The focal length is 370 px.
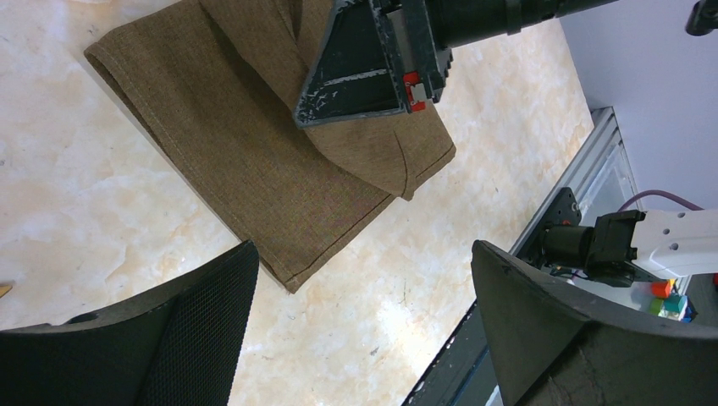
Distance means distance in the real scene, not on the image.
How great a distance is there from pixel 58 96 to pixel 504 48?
481mm

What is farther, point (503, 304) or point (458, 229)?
point (458, 229)

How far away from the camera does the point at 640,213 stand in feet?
1.374

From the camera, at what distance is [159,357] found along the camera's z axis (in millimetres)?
77

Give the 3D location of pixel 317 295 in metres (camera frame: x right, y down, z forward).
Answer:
(-0.044, 0.087, 0.343)

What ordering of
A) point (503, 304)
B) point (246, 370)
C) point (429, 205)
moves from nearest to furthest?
point (503, 304) < point (246, 370) < point (429, 205)

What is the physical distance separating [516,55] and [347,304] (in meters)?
0.405

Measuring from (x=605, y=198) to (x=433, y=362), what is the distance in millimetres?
466

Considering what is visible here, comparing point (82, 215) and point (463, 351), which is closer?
point (82, 215)

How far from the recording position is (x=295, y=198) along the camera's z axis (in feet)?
1.067

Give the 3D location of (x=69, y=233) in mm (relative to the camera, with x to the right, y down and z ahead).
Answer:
(-194, 20, 237)

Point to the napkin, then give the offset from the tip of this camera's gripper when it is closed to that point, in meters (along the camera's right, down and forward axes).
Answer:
(237, 144), offset (-0.103, -0.067, 0.145)

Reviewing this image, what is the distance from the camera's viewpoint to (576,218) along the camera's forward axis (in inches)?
23.22

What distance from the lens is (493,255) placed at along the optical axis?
0.411 feet

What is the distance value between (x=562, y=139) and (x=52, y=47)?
621 millimetres

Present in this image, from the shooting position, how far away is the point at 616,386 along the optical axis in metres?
0.064

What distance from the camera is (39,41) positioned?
0.741 feet

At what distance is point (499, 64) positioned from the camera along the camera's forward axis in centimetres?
48.2
